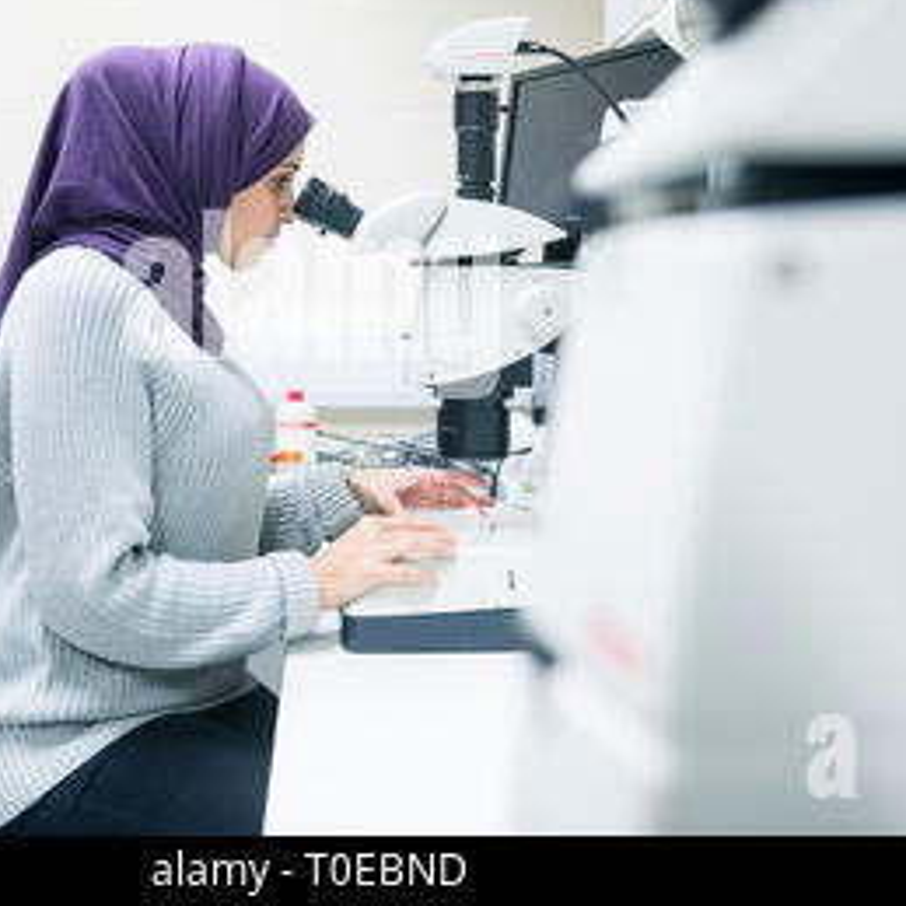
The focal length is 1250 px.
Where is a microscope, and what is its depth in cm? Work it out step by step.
Pixel: (470, 341)
Endpoints: (456, 648), (491, 19)
Size in pixels = √((491 - 456)² + (648 - 19)²) = 630 px
Physical size ≈ 65.0 cm
Depth = focal length × physical size / size in pixels = 1250 × 65.0 / 630 = 129.0 cm
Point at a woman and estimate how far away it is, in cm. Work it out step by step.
Pixel: (145, 473)
Endpoints: (110, 830), (187, 47)
Size in pixels = √((187 - 110)² + (830 - 47)²) = 787 px
Physical size ≈ 76.3 cm
Depth = focal length × physical size / size in pixels = 1250 × 76.3 / 787 = 121.2 cm
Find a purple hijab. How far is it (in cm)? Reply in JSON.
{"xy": [152, 169], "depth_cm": 132.9}
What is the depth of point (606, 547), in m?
0.547
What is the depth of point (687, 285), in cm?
52.3
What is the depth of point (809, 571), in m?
0.520
